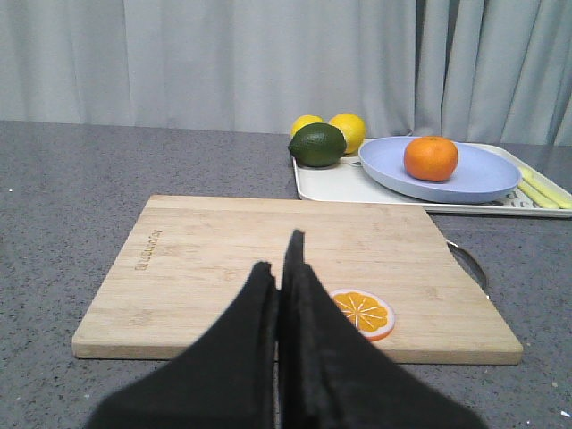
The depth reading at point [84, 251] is 44.0 centimeters.
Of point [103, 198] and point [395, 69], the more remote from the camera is point [395, 69].
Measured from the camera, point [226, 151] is 73.2 centimeters away.
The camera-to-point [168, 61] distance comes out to 77.1 centimeters.
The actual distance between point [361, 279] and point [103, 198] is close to 33.9 centimeters.
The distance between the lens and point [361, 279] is 39.7 centimeters.
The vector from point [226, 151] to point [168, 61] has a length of 19.7 centimeters.
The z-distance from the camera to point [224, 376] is 6.6 centimeters.
